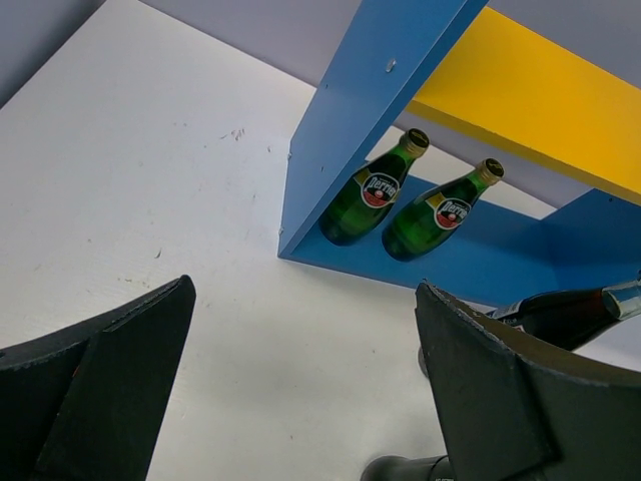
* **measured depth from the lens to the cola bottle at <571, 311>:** 34.5 cm
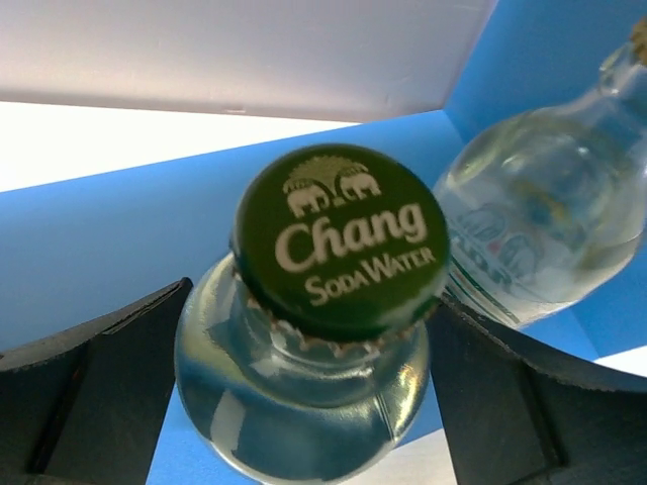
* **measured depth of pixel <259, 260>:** 7.5 cm
